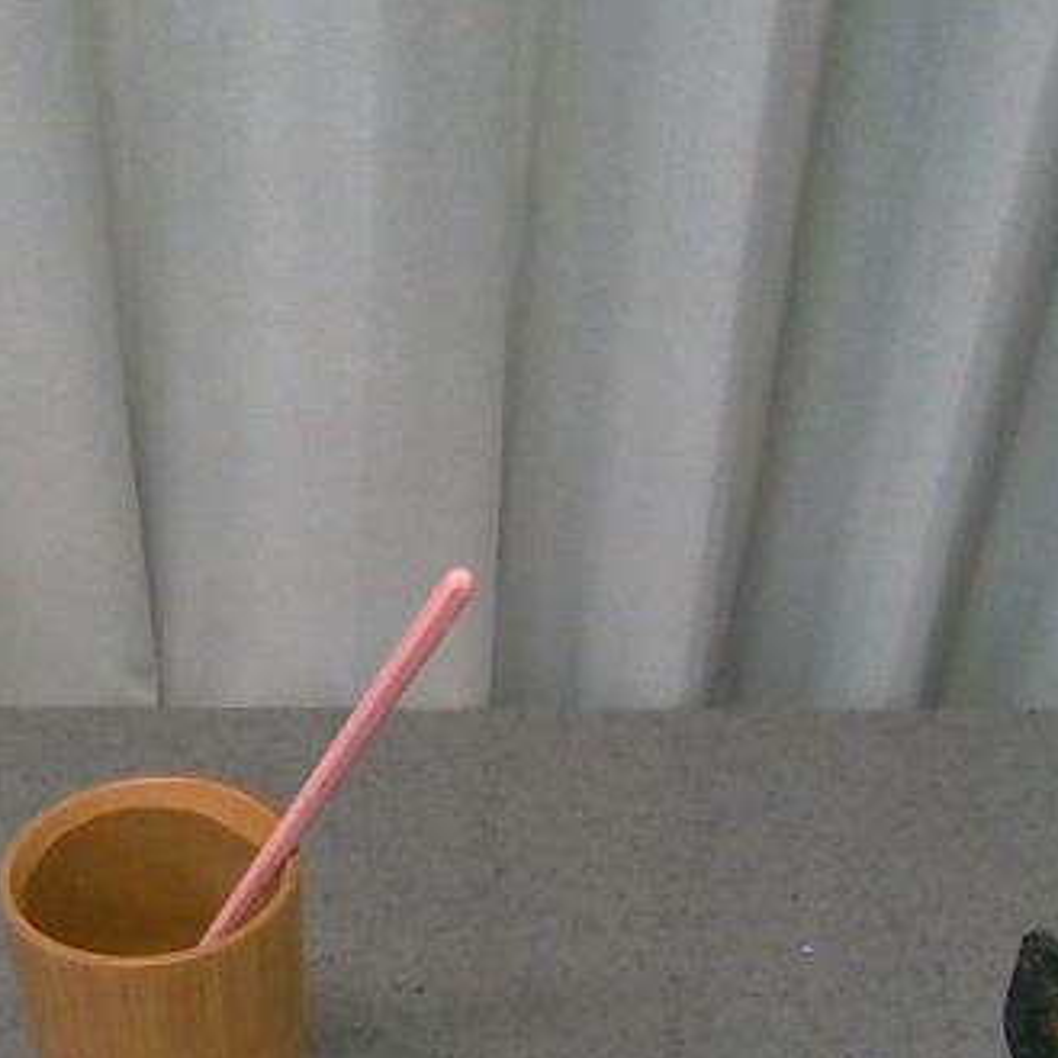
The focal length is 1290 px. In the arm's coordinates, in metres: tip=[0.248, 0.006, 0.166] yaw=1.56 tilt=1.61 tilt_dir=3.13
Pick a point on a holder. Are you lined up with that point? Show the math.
Holder: at (165, 1030)
Where the gripper would land if lowered vertically: below the picture
Offset right in the picture ≈ -0.061 m
Offset up in the picture ≈ 0.167 m
Picture right, in the arm's axes = (cos(yaw), sin(yaw)) = (cos(1.56), sin(1.56)) = (0.011, 1.000)
Picture up, in the arm's axes = (-sin(yaw), cos(yaw)) = (-1.000, 0.011)
Move = offset right × picture right + offset up × picture up = -0.061 × (0.011, 1.000) + 0.167 × (-1.000, 0.011) = (-0.168, -0.059) m
New position = tip + move = (0.248, 0.006) + (-0.168, -0.059) = (0.080, -0.053) m
Length of the move = √((-0.168)² + (-0.059)²) = 0.178 m
Lined up (within 0.02 m)? 0.178 ≥ 0.02, so no
